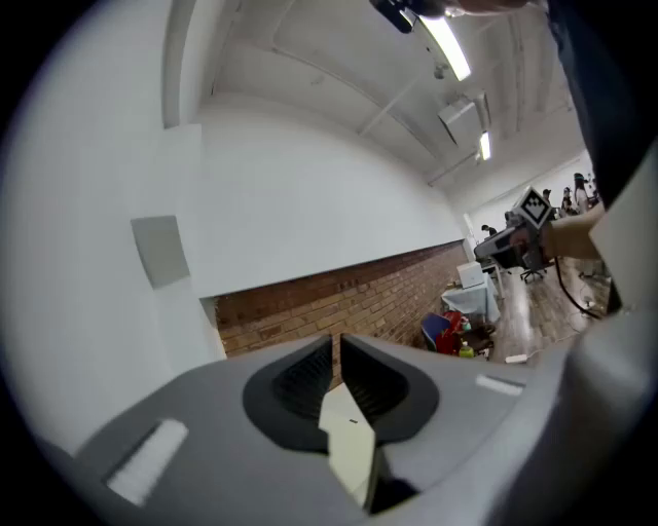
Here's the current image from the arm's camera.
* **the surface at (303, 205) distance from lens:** 82.0 cm
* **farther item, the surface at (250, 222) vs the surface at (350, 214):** the surface at (350, 214)
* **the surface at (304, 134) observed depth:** 104.1 cm
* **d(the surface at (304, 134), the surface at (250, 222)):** 97.2 cm
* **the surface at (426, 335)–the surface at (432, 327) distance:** 14.9 cm
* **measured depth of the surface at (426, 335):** 105.5 cm
